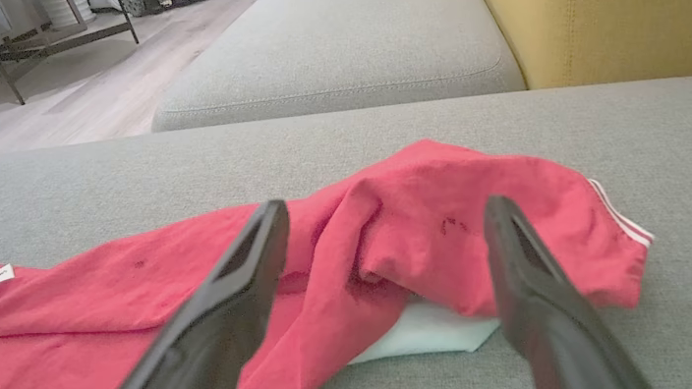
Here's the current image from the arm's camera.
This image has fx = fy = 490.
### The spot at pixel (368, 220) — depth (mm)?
Roughly 239mm.

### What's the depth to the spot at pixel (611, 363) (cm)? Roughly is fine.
Roughly 7cm.

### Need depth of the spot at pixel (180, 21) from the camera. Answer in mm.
Roughly 2870mm.

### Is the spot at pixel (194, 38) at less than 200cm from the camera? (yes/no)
No.

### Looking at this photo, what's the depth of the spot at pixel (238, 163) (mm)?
Roughly 435mm.

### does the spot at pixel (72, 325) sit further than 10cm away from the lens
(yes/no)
Yes.

